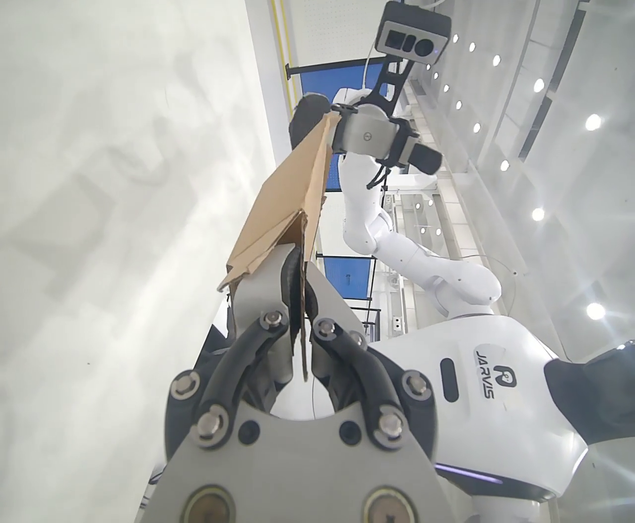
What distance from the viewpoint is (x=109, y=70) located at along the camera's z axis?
20.3cm

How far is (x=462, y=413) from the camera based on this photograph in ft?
1.116

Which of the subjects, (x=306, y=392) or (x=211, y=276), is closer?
(x=211, y=276)

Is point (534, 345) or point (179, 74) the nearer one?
point (179, 74)

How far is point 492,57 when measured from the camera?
12.653ft

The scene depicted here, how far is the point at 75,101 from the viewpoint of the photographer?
0.178m

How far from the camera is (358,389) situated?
0.069 m

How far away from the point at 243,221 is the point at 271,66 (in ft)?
7.609

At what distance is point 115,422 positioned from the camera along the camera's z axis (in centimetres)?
23.3

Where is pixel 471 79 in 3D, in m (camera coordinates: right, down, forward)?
(3.424, -3.778, 4.492)

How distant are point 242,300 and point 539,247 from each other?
485.3cm

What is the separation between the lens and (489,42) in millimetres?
3835

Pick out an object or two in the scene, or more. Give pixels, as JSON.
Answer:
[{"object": "carton", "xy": [293, 199]}]

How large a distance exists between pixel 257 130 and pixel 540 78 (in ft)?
16.423

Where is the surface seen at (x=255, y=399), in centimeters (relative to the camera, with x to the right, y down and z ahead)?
(-1.5, 4.3, 7.5)

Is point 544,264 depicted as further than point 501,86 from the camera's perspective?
No

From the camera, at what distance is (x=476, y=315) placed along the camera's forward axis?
0.470 m

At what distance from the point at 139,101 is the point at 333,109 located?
0.207m
